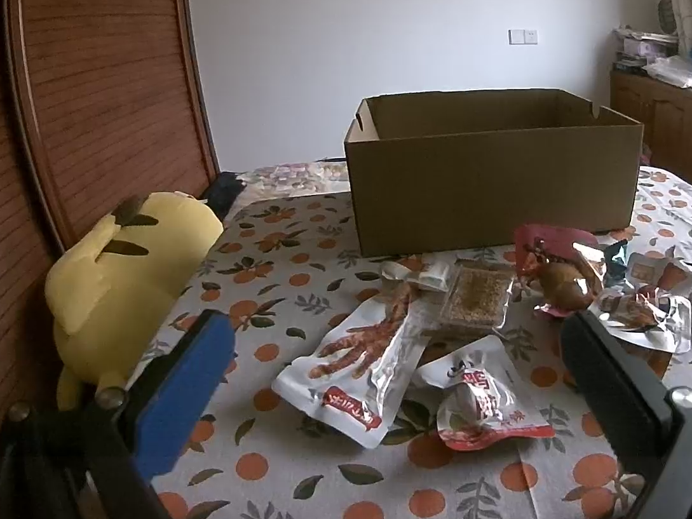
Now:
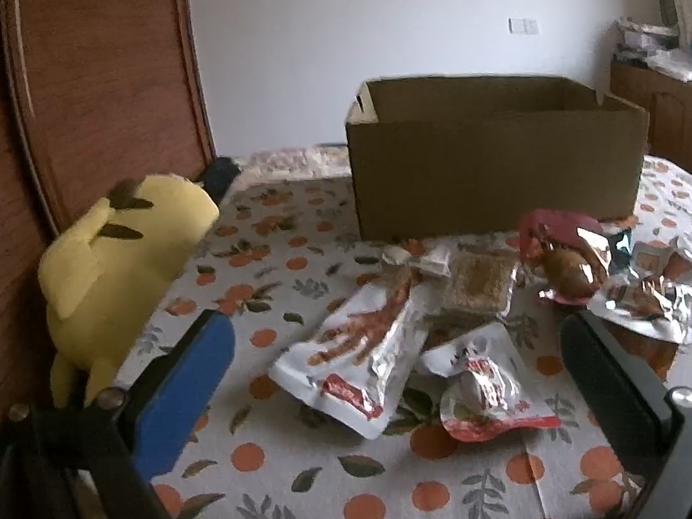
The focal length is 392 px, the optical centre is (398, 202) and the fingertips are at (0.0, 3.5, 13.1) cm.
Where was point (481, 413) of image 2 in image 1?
[476, 423]
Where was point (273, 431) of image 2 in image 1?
[276, 441]
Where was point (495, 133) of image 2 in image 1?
[493, 148]
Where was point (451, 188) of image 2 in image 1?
[448, 205]
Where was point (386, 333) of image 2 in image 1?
[385, 347]
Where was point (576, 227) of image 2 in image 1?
[571, 241]
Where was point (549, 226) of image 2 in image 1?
[545, 240]
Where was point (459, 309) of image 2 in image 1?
[455, 323]
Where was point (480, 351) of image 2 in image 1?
[475, 364]
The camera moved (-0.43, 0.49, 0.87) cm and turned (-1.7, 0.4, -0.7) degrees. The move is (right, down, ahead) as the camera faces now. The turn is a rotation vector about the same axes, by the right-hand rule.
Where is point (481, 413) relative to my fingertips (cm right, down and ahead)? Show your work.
In image 1: (476, 423)
Lens distortion: large, but it has little effect on this depth
With the camera's turn undone = (476, 423) rotated by (1.7, -0.4, 0.7) degrees = (469, 409)
Disparity in x = 469 − 481 = -12 px
Pixels from centre = 469 − 398 = 71 px
Depth = (focal length × move right − pixels from centre × move ahead) ÷ disparity = (392 × (-0.43) − 71 × 0.87) ÷ (-12) = (-168.56 − 61.77) ÷ (-12) = -230.33 ÷ (-12) = 19.2 cm
Right of the camera ≈ 4.6 cm
Down from the camera ≈ 11.8 cm
Offset = (right, down, depth) − fingertips = (4.6, 11.8, 19.2) − (0.0, 3.5, 13.1) = (4.6, 8.3, 6.1) cm
Between the fingers? no
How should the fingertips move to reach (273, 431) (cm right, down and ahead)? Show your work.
In image 1: (276, 441)
Lens distortion: too large to triangulate
Depth ≈ 19.9 cm
Right of the camera ≈ -7.6 cm
Down from the camera ≈ 13.9 cm
Offset = (right, down, depth) − fingertips = (-7.6, 13.9, 19.9) − (0.0, 3.5, 13.1) = (-7.6, 10.4, 6.8) cm
Between the fingers? no
